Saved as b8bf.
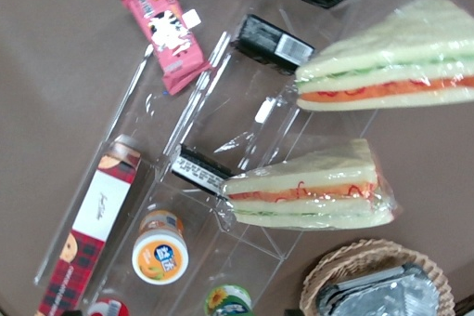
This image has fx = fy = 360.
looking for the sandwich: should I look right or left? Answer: Right
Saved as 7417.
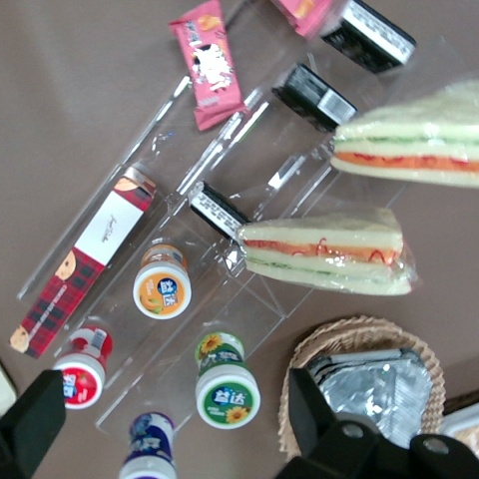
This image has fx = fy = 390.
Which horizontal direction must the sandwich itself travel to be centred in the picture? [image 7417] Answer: Left
